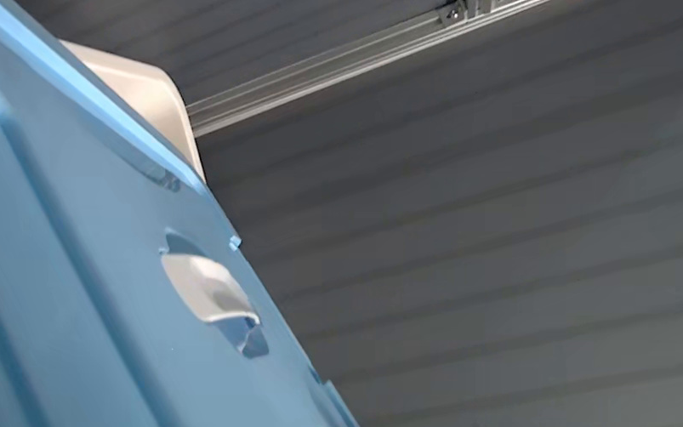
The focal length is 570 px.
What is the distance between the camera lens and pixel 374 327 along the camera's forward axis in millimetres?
826

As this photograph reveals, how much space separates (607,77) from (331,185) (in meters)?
0.365

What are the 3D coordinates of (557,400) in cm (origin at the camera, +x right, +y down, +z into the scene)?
(24.0, 19.9, 77.9)

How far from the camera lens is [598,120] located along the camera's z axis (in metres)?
0.785

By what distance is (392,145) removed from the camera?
0.834m

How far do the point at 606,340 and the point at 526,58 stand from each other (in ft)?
1.091

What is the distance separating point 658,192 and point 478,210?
19.4 centimetres

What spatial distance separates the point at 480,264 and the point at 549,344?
0.111m

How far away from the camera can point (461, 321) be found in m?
0.804

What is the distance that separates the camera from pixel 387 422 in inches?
32.17

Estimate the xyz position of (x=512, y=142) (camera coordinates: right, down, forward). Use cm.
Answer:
(20.9, -9.1, 80.3)

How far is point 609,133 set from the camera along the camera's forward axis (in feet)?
2.565

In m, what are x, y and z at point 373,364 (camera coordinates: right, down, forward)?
(0.033, 0.185, 0.824)

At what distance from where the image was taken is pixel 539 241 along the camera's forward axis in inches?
31.14

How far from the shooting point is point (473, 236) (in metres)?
0.807

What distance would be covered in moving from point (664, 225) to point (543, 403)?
0.239 metres

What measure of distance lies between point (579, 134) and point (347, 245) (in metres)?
0.318

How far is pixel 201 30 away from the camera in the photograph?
65.4 cm
